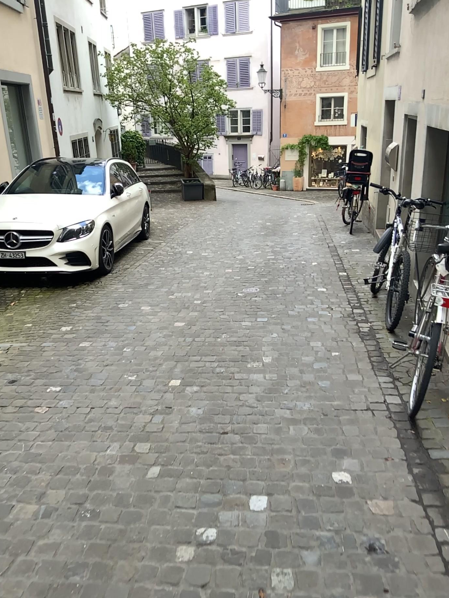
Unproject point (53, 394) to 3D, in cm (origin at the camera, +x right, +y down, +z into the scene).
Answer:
(-111, 62, 336)

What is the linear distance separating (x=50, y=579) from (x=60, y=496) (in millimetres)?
485

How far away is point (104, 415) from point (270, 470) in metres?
1.09

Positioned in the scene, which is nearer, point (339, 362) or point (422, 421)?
point (422, 421)

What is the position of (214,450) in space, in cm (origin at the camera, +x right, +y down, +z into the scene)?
(-5, 78, 267)

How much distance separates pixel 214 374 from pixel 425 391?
1.36m

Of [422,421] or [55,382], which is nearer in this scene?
[422,421]

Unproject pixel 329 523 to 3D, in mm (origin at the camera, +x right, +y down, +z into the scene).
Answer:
(429, 917, 2130)

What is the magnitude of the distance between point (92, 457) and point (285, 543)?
1.11m

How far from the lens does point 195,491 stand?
235 cm

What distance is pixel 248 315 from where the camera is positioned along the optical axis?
4.69 meters

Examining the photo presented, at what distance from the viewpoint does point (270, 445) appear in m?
2.70

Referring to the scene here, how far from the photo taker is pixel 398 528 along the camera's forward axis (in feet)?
6.87

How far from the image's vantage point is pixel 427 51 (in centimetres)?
433

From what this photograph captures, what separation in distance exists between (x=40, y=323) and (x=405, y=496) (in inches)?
142

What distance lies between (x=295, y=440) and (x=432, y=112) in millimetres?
3052

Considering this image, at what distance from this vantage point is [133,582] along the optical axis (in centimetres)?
187

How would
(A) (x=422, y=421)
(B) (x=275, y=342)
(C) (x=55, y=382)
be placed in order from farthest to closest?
(B) (x=275, y=342) > (C) (x=55, y=382) > (A) (x=422, y=421)

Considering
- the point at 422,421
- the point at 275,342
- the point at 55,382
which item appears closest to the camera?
the point at 422,421

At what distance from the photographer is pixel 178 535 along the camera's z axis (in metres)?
2.08

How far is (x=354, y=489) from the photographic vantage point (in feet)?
7.68

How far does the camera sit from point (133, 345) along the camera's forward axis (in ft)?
13.6
